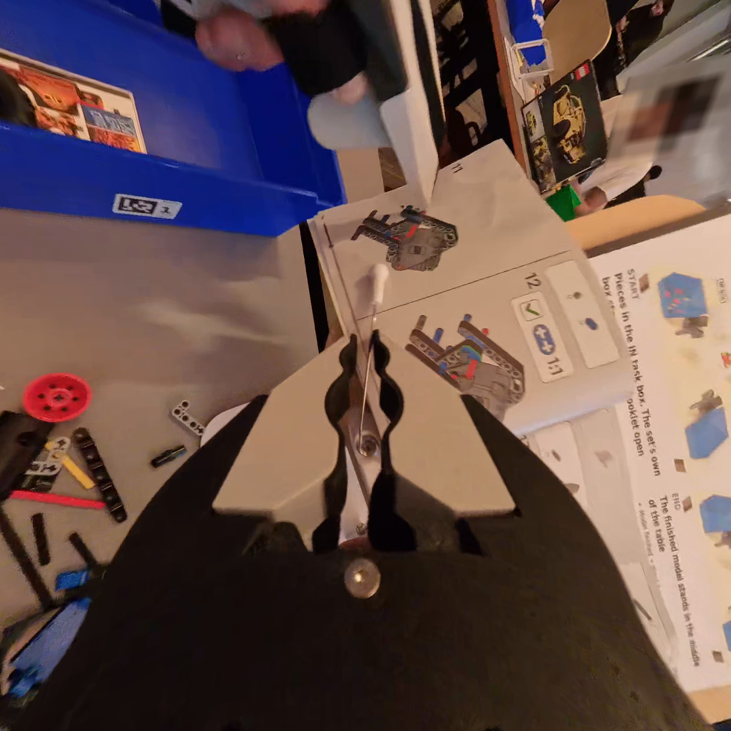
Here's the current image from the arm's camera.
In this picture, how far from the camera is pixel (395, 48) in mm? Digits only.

116

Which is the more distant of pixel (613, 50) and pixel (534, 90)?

pixel (613, 50)

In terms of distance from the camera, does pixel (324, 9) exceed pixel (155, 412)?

No

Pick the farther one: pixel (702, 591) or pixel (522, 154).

pixel (522, 154)

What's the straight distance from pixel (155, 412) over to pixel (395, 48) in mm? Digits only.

268

